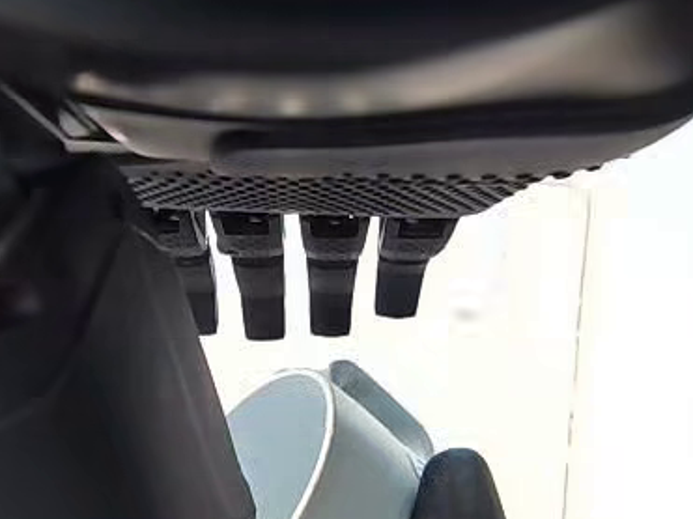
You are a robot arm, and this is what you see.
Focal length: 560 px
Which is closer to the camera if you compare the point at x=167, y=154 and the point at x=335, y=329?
the point at x=167, y=154

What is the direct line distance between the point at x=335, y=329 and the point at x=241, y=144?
roughly 10.9cm

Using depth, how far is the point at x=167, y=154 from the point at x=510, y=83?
roughly 3.7cm

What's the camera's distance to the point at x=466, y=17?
roughly 5.0cm

